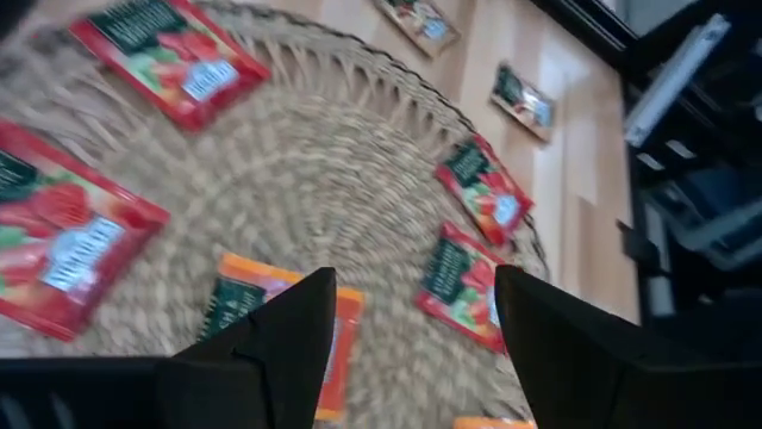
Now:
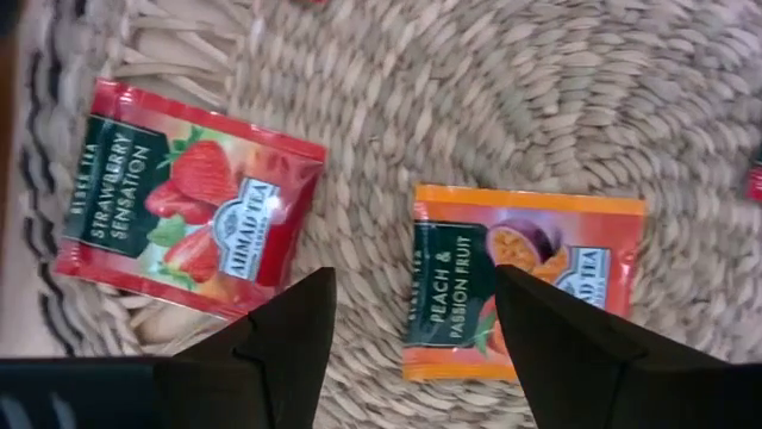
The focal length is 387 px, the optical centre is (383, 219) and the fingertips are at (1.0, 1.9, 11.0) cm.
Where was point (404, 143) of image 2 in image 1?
[223, 228]
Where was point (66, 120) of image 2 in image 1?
out of view
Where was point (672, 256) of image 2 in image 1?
[377, 334]
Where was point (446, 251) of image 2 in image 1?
[235, 301]
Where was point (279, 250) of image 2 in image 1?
[103, 275]
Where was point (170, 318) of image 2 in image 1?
out of view
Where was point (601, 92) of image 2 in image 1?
[347, 230]
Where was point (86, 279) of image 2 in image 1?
out of view
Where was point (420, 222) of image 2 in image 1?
[222, 277]
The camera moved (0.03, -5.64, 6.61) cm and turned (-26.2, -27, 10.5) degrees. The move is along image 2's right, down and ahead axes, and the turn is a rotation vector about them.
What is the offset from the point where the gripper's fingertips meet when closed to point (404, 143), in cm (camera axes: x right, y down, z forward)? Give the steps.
In image 1: (223, 228)
Lens distortion: small
Without the rotation = (223, 228) rotated by (26.2, 27, -10.5) degrees = (398, 58)
Shift in y = 58 - 143 = -85 px
Pixels from centre = 58 - 219 = -161 px
Depth = (focal length * move down - pixels from centre * move ahead) / shift = (387 * (-5.64) - (-161) * 6.61) / (-85) = (-2182.68 - (-1064.21)) / (-85) = -1118.47 / (-85) = 13.2 cm
Right of the camera = (x - centre x) * depth / focal length = (404 - 383) * 13.2 / 387 = 0.7 cm
Down from the camera = (y - centre y) * depth / focal length = (143 - 219) * 13.2 / 387 = -2.6 cm
Offset = (right, down, depth) - fingertips = (0.7, -2.6, 13.2) - (1.0, 1.9, 11.0) = (-0.3, -4.5, 2.2) cm
Between the fingers? no
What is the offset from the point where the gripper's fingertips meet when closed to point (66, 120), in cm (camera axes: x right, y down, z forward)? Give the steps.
In image 1: out of view, so can't triangulate
Estimated depth ≈ 12.2 cm
Right of the camera ≈ -10.2 cm
Down from the camera ≈ -3.1 cm
Offset = (right, down, depth) - fingertips = (-10.2, -3.1, 12.2) - (1.0, 1.9, 11.0) = (-11.2, -5.0, 1.2) cm
Between the fingers? no
